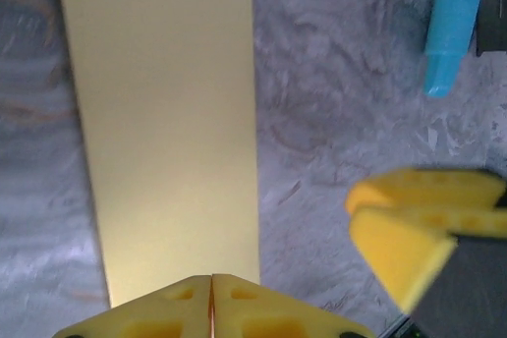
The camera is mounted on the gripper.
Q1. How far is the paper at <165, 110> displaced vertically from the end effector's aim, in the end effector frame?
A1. up by 1.4 centimetres

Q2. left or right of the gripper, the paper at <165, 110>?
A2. left

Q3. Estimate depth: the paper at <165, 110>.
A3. 17.0 centimetres

